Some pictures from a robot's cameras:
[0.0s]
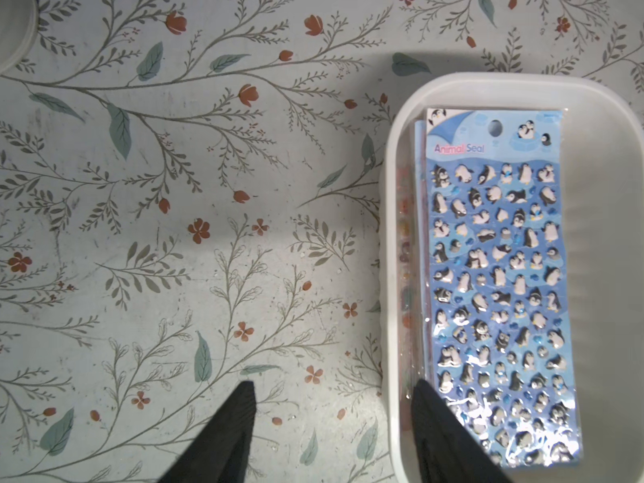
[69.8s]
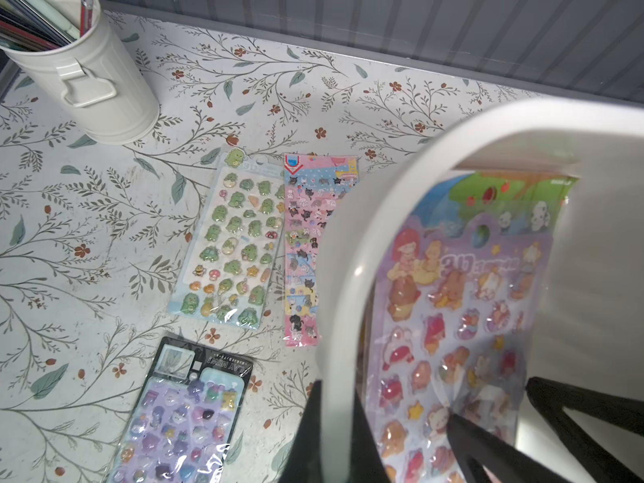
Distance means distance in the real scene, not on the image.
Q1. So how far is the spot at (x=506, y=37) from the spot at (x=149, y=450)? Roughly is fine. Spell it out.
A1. Sixty-six centimetres.

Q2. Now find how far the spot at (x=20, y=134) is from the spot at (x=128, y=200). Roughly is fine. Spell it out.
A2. Sixteen centimetres.

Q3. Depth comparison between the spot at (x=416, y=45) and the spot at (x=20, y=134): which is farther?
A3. The spot at (x=416, y=45).

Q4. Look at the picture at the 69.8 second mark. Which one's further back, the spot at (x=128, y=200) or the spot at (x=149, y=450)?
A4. The spot at (x=128, y=200).

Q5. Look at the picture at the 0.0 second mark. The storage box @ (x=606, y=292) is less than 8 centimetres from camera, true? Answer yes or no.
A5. No.

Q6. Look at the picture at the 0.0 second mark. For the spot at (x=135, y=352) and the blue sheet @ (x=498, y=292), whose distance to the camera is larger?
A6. The spot at (x=135, y=352).

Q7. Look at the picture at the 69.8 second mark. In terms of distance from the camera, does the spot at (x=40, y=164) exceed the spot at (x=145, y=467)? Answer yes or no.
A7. Yes.

